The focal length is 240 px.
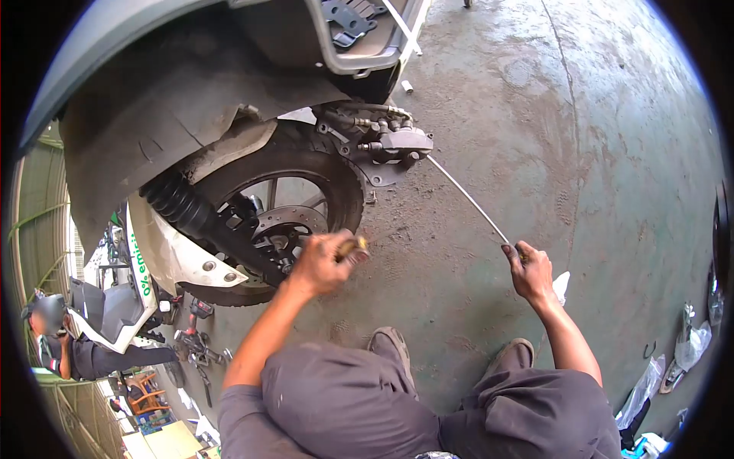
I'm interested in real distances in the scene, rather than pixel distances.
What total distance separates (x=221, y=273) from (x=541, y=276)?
52.5cm

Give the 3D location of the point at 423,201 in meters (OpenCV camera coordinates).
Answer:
(0.128, -0.084, 0.554)

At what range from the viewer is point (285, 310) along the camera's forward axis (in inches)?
13.15

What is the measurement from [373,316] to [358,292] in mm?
77

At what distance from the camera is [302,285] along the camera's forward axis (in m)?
0.348

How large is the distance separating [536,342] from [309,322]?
0.637 metres

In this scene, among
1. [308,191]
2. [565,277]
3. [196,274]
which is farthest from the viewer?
[308,191]

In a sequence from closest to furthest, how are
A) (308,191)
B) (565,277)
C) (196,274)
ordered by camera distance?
1. (196,274)
2. (565,277)
3. (308,191)

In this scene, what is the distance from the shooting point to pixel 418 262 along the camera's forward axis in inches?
21.97

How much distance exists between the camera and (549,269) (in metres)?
0.343

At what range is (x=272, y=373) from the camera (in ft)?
0.721

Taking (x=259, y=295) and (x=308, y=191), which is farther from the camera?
(x=308, y=191)

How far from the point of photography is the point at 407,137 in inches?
13.18

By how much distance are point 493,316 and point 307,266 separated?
0.428m

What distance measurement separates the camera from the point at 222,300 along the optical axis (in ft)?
1.433

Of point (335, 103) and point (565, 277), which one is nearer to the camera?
point (335, 103)

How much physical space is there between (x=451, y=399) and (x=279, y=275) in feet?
1.776

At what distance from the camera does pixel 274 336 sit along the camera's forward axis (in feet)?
1.027

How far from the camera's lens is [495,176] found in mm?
483

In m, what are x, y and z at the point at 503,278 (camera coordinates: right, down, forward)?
(0.303, 0.095, 0.472)

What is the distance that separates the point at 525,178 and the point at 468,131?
18.0 cm

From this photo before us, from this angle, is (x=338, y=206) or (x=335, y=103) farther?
(x=338, y=206)

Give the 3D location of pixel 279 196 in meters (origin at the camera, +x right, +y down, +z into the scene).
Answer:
(-0.307, -0.135, 0.753)
